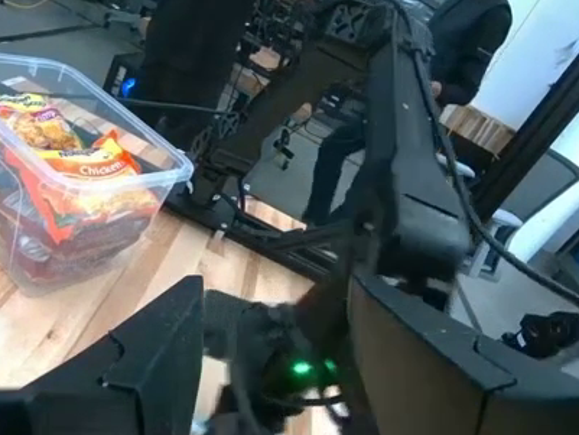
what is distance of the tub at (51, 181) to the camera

36.0 centimeters.

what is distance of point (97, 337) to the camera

44.4 centimeters.

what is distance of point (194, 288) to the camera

9.5 centimeters.

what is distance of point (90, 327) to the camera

44.8 centimeters.

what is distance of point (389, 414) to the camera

8.8 centimeters.

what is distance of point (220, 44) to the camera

129.4 centimeters.

